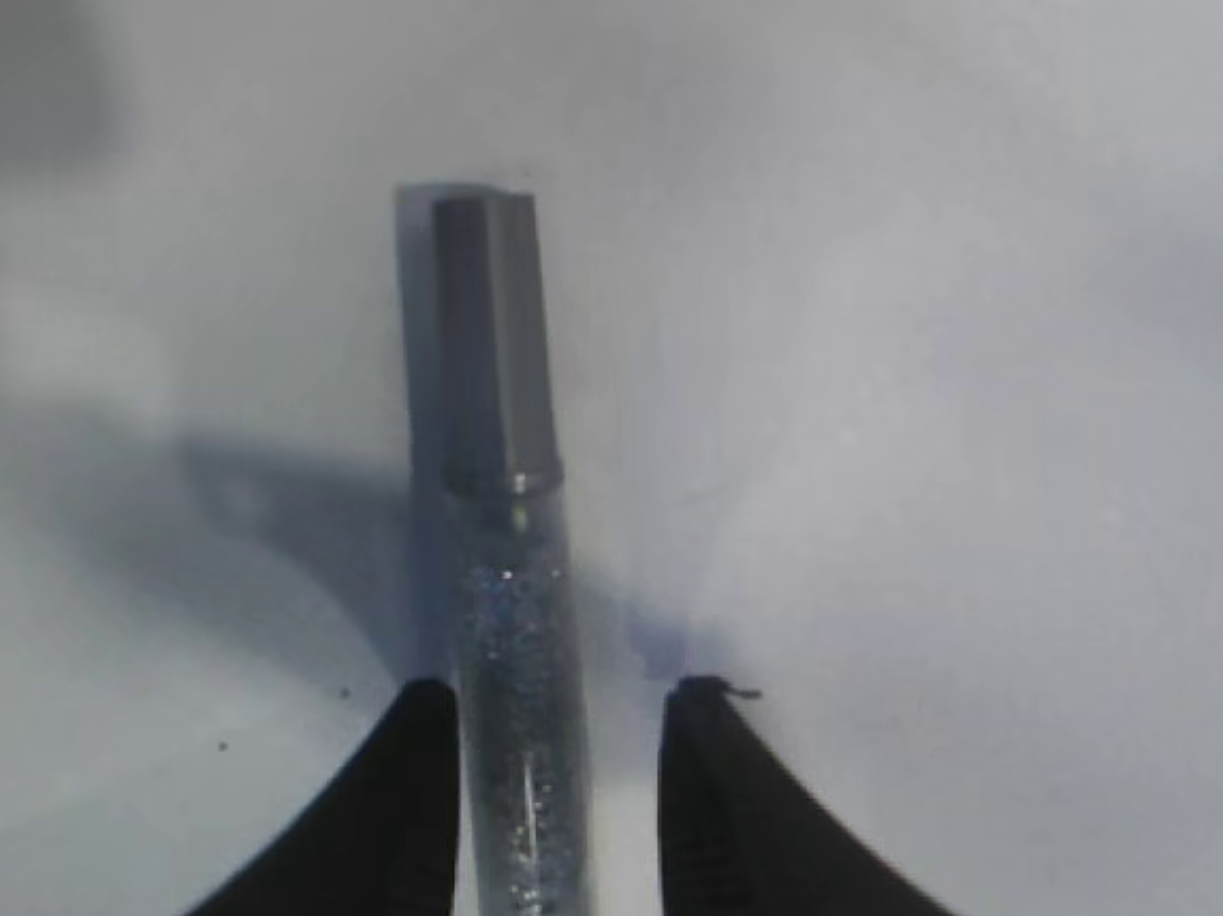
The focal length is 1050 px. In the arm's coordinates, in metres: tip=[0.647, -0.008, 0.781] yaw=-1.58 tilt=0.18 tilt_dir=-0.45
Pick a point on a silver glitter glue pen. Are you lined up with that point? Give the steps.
Silver glitter glue pen: at (511, 643)
Going straight down, the gripper lands at: (558, 735)
Gap right in the image ≈ -0.006 m
Gap up in the image ≈ 0.012 m
Image right, in the arm's axes = (cos(yaw), sin(yaw)) = (cos(-1.58), sin(-1.58)) = (-0.009, -1.000)
Image up, in the arm's axes = (-sin(yaw), cos(yaw)) = (1.000, -0.009)
Move = gap right × image right + gap up × image up = -0.006 × (-0.009, -1.000) + 0.012 × (1.000, -0.009) = (0.012, 0.006) m
New position = tip + move = (0.647, -0.008) + (0.012, 0.006) = (0.659, -0.002) m
Distance to move = √(0.012² + 0.006²) = 0.013 m
Lined up (within 0.02 m)? 0.013 < 0.02, so yes
